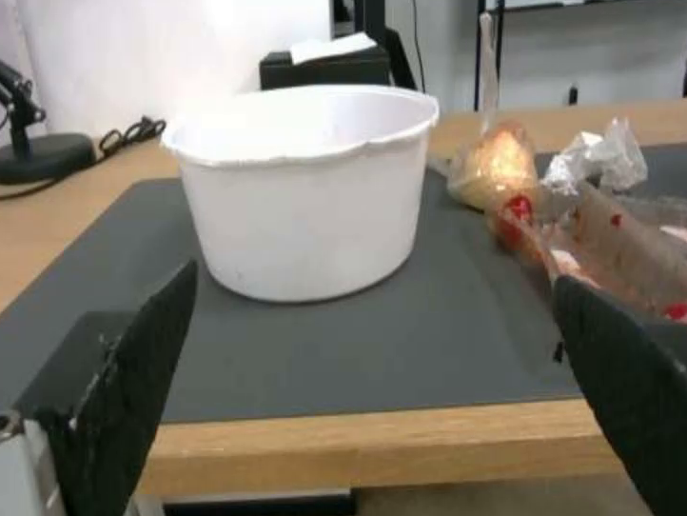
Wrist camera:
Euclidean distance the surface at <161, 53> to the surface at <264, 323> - 67 centimetres
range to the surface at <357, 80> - 72 centimetres
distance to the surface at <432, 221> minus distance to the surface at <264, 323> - 13 centimetres
